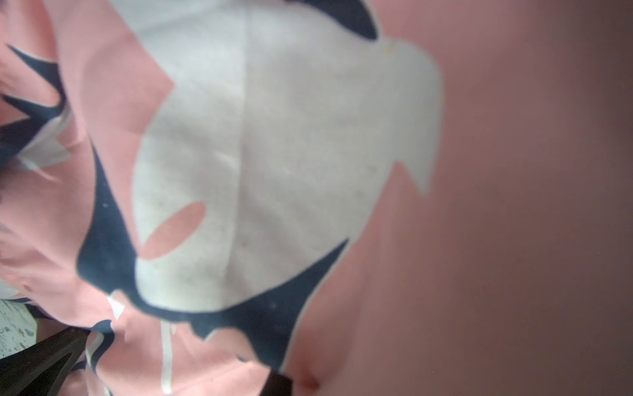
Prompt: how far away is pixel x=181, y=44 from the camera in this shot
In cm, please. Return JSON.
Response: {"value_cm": 6.8}

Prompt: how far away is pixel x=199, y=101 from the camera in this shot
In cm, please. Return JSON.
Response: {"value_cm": 6.9}

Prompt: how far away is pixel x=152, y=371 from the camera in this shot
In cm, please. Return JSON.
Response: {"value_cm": 13.3}

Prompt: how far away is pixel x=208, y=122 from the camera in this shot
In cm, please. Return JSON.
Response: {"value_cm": 7.0}

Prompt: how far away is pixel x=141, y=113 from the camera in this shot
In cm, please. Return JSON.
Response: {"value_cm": 7.3}

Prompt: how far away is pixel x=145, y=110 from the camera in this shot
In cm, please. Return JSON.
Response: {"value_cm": 7.3}

